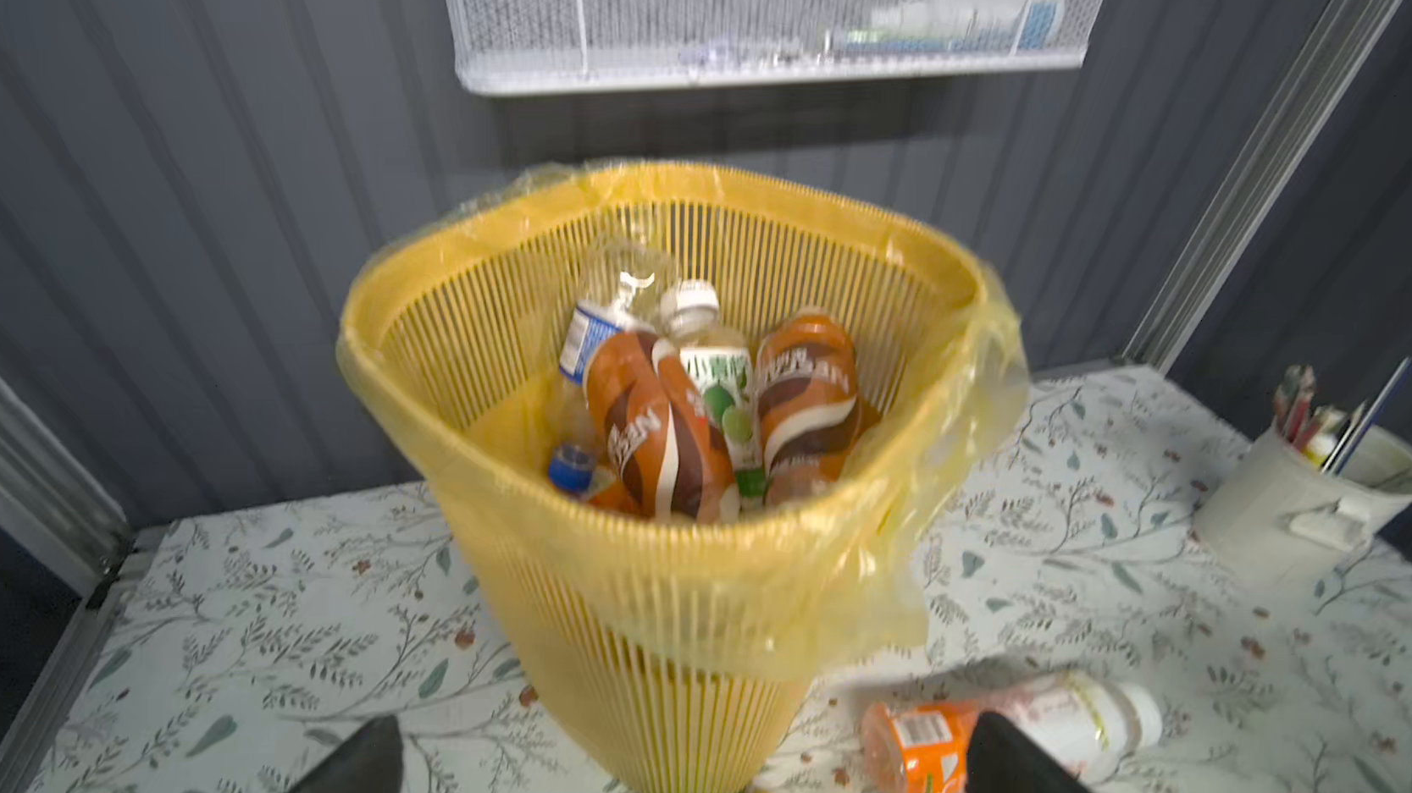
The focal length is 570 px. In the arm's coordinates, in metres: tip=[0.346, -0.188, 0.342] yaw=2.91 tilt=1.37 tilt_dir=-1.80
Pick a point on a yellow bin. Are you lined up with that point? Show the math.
Yellow bin: at (672, 630)
Going straight down, the gripper lands: below the image
Gap right in the image ≈ -0.001 m
Gap up in the image ≈ 0.066 m
Image right, in the arm's axes = (cos(yaw), sin(yaw)) = (cos(2.91), sin(2.91)) = (-0.973, 0.230)
Image up, in the arm's axes = (-sin(yaw), cos(yaw)) = (-0.230, -0.973)
Move = gap right · image right + gap up · image up = -0.001 · (-0.973, 0.230) + 0.066 · (-0.230, -0.973) = (-0.014, -0.064) m
Target = tip + move = (0.346, -0.188) + (-0.014, -0.064) = (0.332, -0.252) m
Length of the move = √((-0.014)² + (-0.064)²) = 0.066 m
Lined up (within 0.02 m)? 0.066 ≥ 0.02, so no
